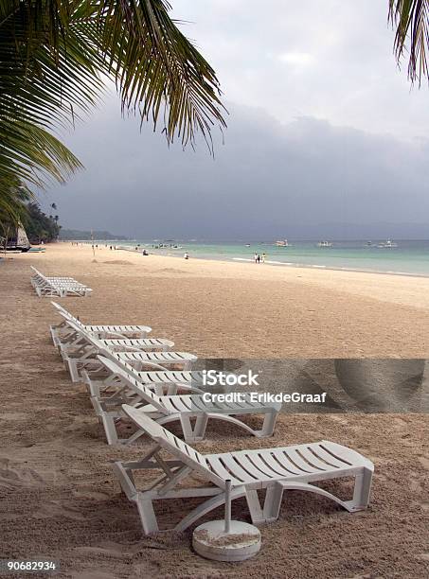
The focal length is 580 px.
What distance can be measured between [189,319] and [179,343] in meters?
2.29

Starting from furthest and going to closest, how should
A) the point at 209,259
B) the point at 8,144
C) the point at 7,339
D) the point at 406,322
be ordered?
the point at 209,259 > the point at 406,322 > the point at 7,339 > the point at 8,144

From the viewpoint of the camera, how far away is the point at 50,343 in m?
7.18

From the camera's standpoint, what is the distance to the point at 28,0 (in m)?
2.11

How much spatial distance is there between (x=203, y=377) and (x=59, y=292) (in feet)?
28.6

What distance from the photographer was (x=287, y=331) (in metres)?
8.66

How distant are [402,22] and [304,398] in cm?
356

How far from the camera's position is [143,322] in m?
9.40

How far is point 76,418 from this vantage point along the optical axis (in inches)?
167

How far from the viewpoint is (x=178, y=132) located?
2.61 metres

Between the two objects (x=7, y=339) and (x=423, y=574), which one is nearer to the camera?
(x=423, y=574)

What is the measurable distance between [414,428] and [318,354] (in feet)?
8.90

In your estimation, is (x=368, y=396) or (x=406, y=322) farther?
(x=406, y=322)

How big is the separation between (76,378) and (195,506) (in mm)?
2538

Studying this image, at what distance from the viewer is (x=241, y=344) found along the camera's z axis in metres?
7.54

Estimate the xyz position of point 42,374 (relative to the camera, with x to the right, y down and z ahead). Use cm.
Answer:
(-167, 82, 561)

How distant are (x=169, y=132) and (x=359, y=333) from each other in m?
6.67

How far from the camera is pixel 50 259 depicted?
3619cm

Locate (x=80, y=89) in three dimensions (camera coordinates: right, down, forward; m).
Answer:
(-0.68, -1.02, 2.96)

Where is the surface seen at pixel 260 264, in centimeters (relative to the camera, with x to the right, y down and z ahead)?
(332, -179, 4147)

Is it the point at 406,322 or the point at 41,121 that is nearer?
the point at 41,121

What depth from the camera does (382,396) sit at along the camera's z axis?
16.9ft

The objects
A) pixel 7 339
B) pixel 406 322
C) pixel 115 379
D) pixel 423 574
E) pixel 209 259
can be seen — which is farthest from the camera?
pixel 209 259
